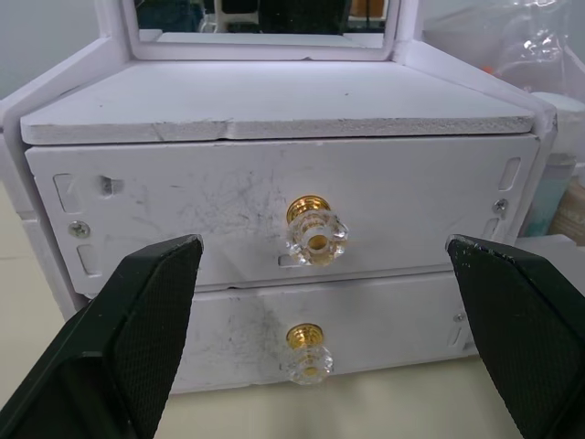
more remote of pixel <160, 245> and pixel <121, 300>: pixel <160, 245>
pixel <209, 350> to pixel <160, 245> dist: 7cm
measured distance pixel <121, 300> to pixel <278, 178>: 6cm
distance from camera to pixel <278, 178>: 11cm
